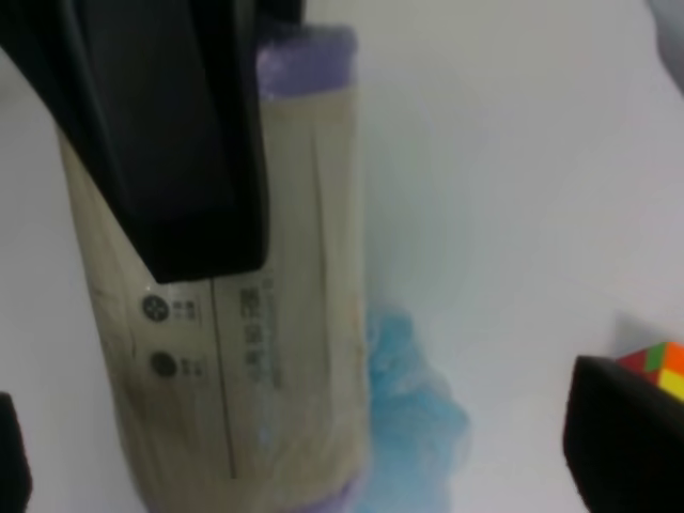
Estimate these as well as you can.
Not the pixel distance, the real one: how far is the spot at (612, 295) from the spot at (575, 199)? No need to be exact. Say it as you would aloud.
eight centimetres

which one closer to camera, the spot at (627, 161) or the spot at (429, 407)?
the spot at (429, 407)

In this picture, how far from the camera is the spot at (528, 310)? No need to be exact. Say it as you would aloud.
forty-four centimetres

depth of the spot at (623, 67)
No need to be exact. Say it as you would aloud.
forty-eight centimetres

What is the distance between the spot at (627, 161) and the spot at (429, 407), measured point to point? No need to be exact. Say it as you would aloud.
twenty-nine centimetres

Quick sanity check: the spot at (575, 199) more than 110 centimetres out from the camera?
no

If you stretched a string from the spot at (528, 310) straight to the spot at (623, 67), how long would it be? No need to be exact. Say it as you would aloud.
nineteen centimetres

